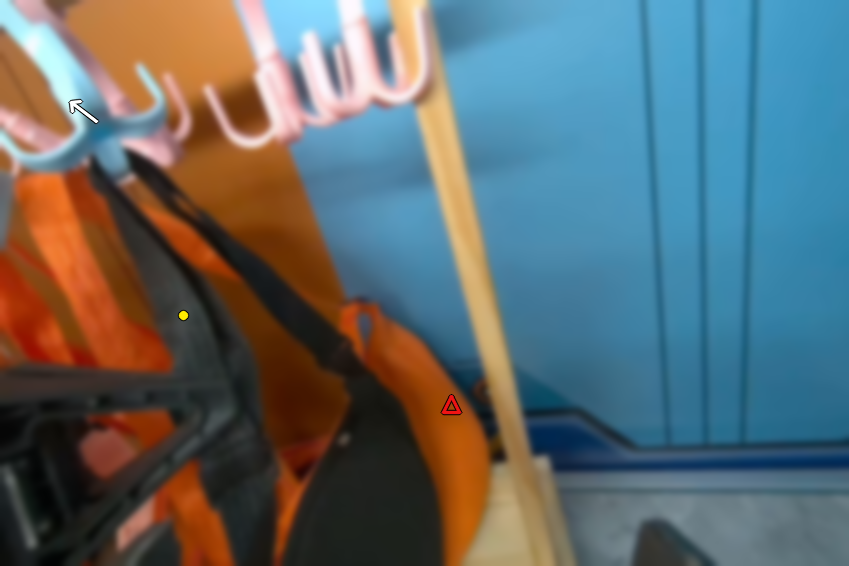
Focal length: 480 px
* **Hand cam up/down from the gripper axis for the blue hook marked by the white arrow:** up
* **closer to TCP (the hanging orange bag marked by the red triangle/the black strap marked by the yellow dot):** black strap
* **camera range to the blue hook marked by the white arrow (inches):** 6.8
